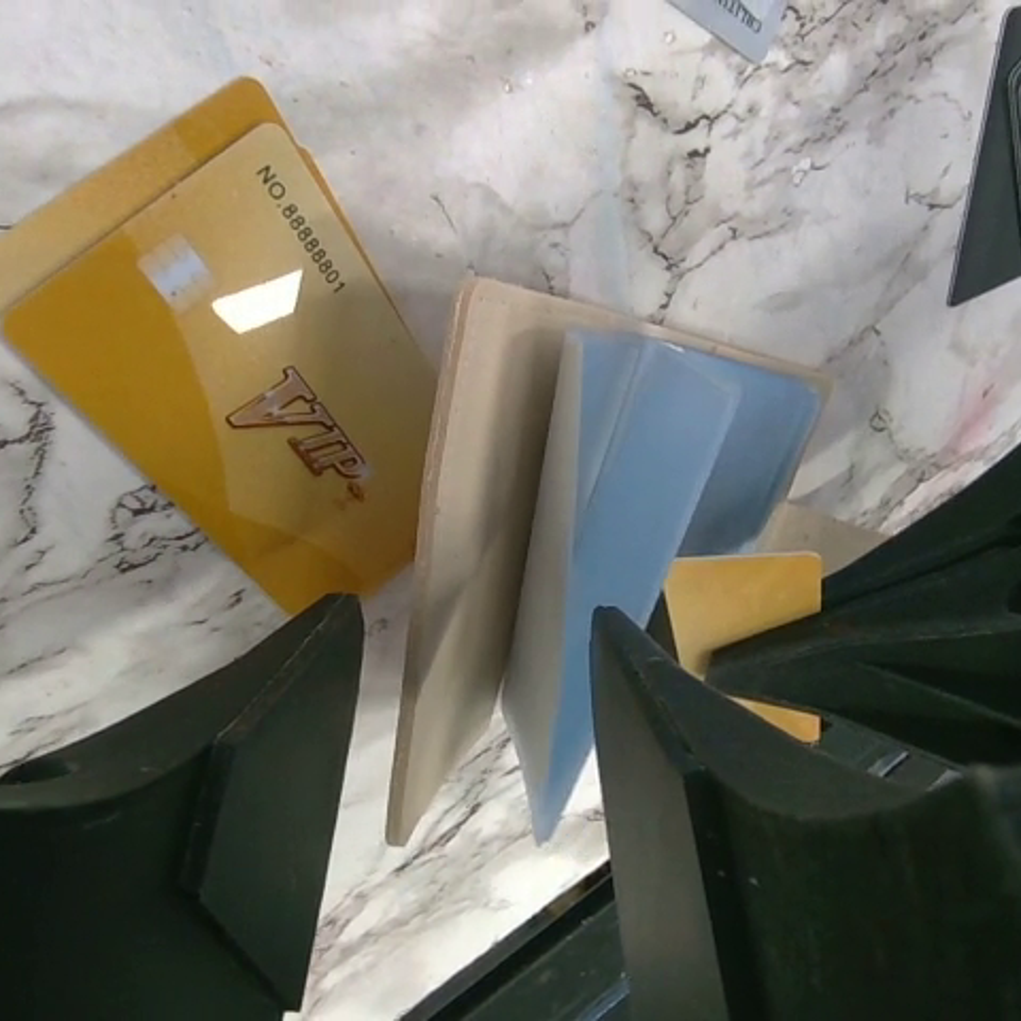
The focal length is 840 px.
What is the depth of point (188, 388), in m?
0.143
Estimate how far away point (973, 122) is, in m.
0.240
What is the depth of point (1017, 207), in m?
0.271
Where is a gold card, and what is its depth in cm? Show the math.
Pixel: (226, 335)
Edges: (152, 477), (390, 302)
Size in pixels = √((390 − 152)² + (477 − 302)²) = 295 px
Actual size ≈ 5.4 cm
Distance = focal length × actual size ÷ size in pixels = 840 × 5.4 ÷ 295 = 15.4 cm
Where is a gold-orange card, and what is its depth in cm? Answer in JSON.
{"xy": [18, 260], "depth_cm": 12.2}
